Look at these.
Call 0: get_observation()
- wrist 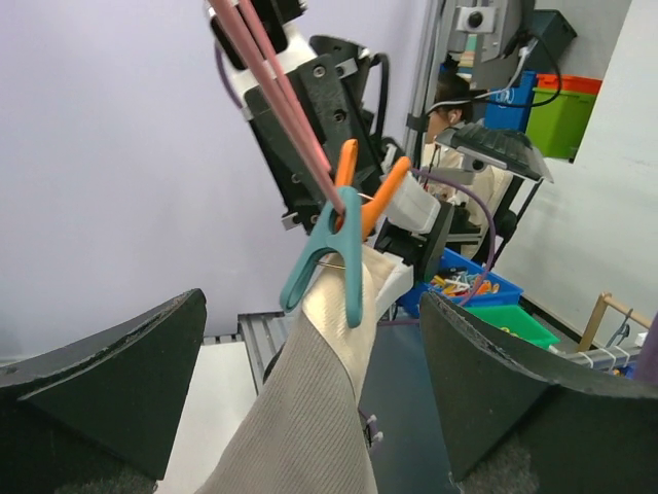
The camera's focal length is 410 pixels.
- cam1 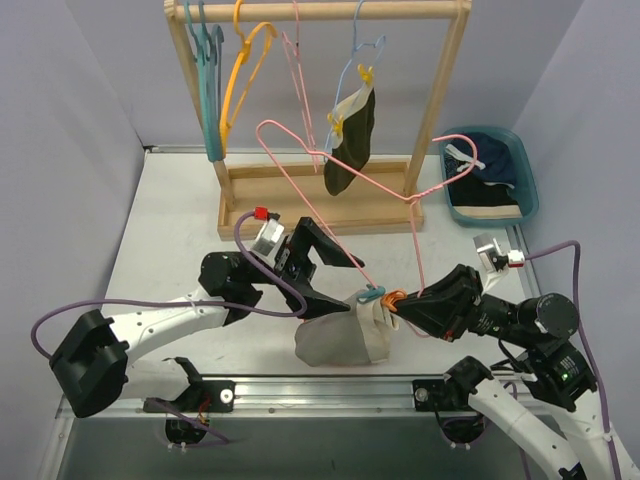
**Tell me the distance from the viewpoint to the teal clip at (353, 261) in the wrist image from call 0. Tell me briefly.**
6.3 inches.

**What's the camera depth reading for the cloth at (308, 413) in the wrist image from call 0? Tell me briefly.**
About 5.8 inches from the camera.

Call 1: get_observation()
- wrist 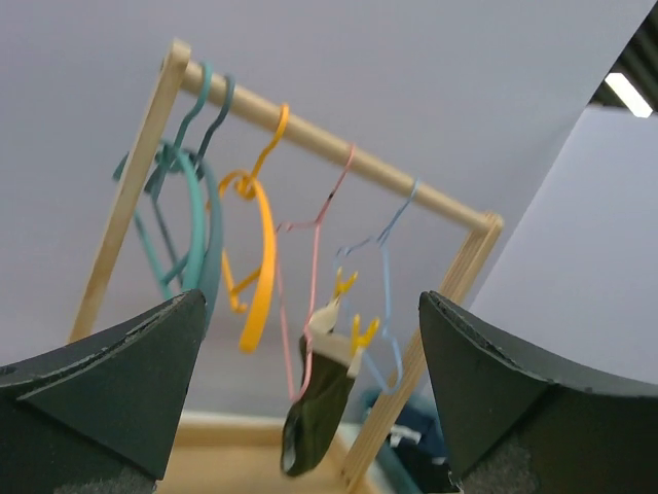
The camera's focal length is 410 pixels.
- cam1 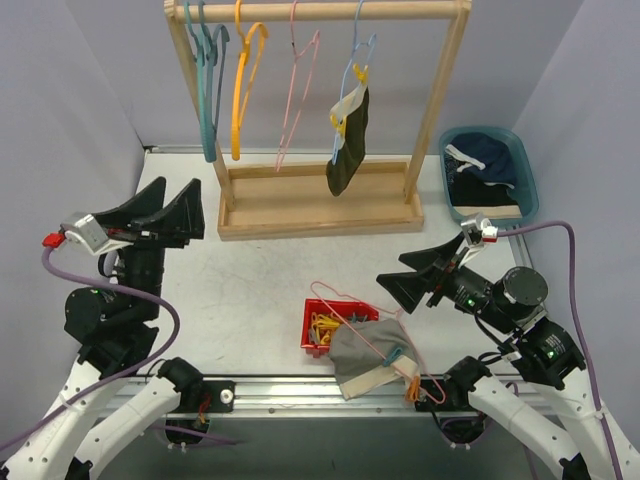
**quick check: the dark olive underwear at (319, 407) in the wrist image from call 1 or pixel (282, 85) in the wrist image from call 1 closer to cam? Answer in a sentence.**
The nearer one is the dark olive underwear at (319, 407) in the wrist image from call 1.

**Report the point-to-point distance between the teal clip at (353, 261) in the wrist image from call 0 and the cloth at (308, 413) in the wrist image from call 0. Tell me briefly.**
2.3 inches or so.

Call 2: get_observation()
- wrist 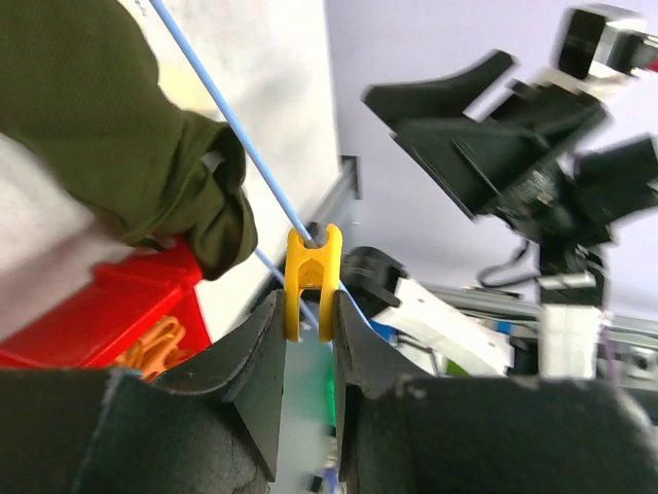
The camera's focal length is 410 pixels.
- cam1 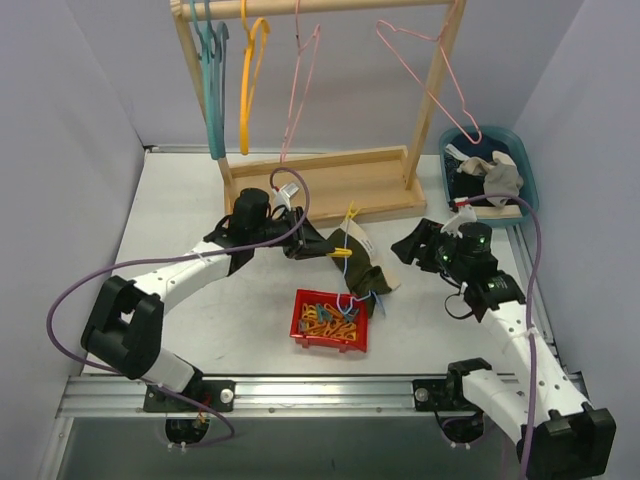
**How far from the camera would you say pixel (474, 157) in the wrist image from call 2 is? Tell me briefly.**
9.9 inches from the camera.

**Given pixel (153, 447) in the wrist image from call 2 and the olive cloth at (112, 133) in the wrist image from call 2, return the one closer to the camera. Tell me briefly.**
That's pixel (153, 447) in the wrist image from call 2.

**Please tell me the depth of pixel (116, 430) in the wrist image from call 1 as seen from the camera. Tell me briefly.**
Somewhere near 3.5 inches.

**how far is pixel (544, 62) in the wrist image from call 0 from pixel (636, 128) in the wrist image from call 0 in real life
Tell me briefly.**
Roughly 34.0 inches in a straight line.

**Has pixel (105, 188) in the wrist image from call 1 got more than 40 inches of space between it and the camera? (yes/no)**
No

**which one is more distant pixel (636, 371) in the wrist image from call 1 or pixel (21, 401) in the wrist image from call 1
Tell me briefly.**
Probably pixel (636, 371) in the wrist image from call 1.

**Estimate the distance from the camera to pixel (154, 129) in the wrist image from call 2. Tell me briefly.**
About 10.4 inches.

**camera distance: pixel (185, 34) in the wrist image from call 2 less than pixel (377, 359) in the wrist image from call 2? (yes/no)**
No

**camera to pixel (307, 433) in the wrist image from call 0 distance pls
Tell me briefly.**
Its depth is about 5.7 inches.

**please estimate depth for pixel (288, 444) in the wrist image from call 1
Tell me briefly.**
Close to 21.4 inches.

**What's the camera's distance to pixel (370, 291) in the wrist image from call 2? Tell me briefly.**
I'd estimate 18.9 inches.

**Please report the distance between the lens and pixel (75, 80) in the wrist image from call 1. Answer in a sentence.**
The camera is 21.3 inches from pixel (75, 80) in the wrist image from call 1.

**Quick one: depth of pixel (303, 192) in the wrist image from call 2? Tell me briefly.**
Depth: 22.9 inches.

